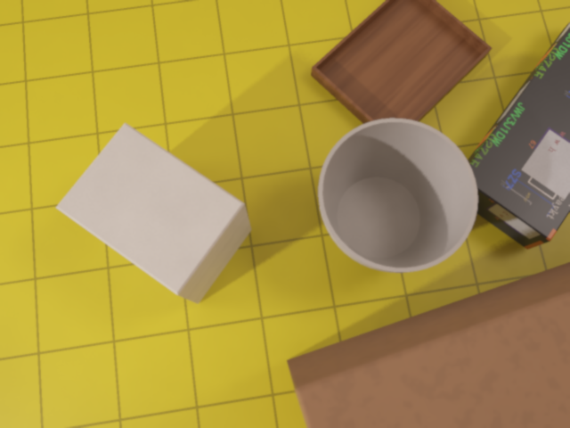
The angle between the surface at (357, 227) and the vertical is 90 degrees.
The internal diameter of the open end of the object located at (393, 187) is 7 cm.
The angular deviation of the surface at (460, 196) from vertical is 10 degrees.
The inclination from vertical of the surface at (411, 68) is 90 degrees.
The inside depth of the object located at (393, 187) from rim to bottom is 5 cm.
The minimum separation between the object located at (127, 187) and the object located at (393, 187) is 3 cm.
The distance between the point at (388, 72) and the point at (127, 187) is 16 cm.
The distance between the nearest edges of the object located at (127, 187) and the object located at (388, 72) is 9 cm.
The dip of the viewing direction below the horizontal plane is 77 degrees.
